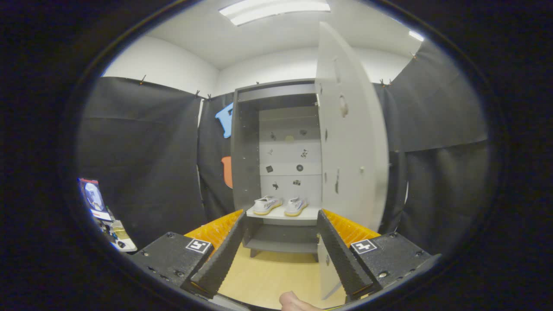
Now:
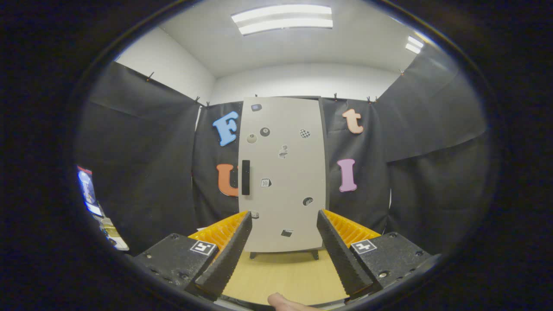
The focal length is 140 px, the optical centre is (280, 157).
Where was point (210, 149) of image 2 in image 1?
[214, 142]
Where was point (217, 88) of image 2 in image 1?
[220, 79]
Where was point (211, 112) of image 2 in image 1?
[213, 104]
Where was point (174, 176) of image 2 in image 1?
[180, 173]
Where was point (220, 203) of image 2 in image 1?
[226, 196]
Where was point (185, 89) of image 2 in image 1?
[183, 85]
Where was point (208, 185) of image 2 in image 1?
[215, 179]
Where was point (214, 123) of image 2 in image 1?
[216, 115]
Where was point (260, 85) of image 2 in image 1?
[264, 72]
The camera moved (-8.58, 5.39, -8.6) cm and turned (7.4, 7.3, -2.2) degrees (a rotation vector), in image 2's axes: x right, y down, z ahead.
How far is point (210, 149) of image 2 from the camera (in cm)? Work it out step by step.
In image 1: (214, 142)
Lens distortion: too large to triangulate
Depth by eye ≈ 116.1 cm
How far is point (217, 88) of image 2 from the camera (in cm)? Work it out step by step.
In image 1: (220, 79)
Lens distortion: too large to triangulate
Depth by eye ≈ 189.2 cm
